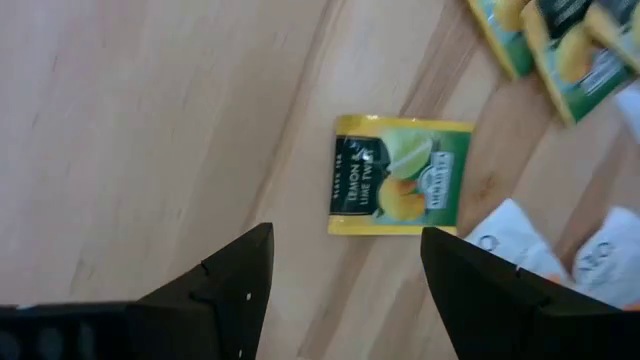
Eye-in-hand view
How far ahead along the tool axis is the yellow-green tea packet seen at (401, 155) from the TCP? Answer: Still 80 millimeters.
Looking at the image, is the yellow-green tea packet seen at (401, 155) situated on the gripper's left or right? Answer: right
